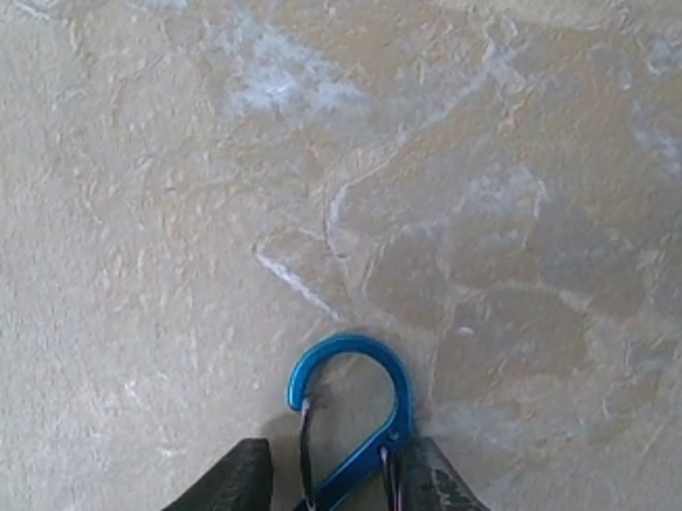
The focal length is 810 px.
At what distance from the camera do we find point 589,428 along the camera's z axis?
0.147 meters

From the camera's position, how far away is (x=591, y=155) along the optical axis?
5.82 inches

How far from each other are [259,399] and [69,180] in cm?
5.4

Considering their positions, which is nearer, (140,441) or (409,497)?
(409,497)

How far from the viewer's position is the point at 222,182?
0.153 metres

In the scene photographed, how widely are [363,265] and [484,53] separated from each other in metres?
0.044

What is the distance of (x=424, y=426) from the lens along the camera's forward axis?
0.150 m

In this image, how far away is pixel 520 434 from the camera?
148 millimetres

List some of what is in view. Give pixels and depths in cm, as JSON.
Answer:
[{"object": "blue S-clip", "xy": [345, 476], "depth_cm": 14.9}]

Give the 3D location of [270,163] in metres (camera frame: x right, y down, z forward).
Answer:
(-0.013, -0.017, 0.153)

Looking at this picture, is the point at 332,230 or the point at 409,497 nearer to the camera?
the point at 409,497

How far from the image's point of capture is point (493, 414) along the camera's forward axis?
5.85 inches

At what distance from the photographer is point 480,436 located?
0.488ft

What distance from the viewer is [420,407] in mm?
150

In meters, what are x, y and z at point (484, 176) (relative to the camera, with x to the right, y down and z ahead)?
(0.026, -0.014, 0.149)

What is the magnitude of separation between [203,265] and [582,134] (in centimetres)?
7.4

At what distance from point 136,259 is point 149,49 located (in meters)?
0.039
